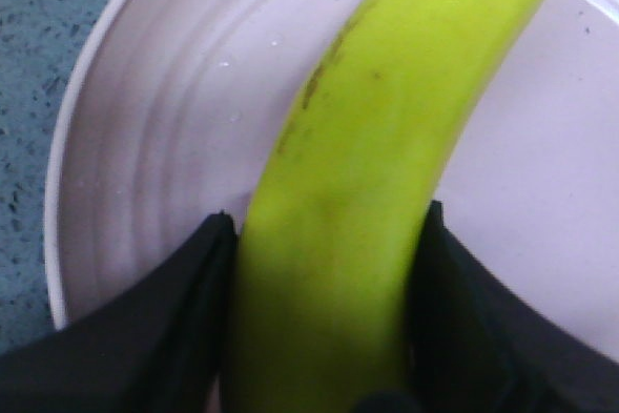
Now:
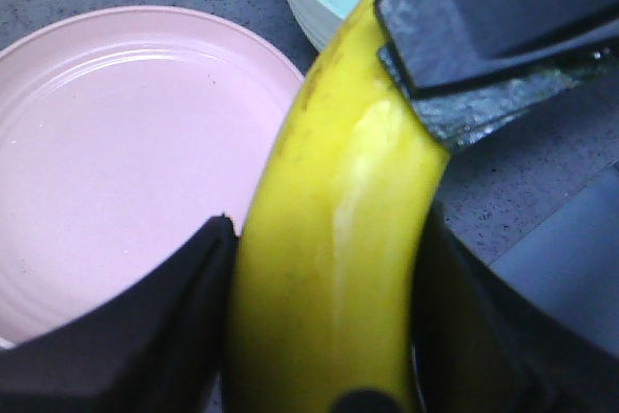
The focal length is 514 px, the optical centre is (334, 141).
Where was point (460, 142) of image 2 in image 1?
moved
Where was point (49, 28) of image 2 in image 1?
out of view
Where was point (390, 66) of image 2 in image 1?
moved
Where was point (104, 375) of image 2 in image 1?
on the gripper
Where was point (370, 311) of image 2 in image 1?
moved
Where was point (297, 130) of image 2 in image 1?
moved
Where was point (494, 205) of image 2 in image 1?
out of view
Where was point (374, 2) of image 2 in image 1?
moved
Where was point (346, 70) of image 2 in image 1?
moved
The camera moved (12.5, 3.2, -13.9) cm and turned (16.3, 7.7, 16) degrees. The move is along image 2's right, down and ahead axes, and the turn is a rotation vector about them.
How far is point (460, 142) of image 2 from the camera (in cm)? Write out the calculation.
Same point in image 1: it moved, so can't triangulate
Depth ≈ 10.3 cm
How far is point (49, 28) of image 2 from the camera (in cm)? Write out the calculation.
Same point in image 1: out of view, so can't triangulate
Depth ≈ 29.5 cm
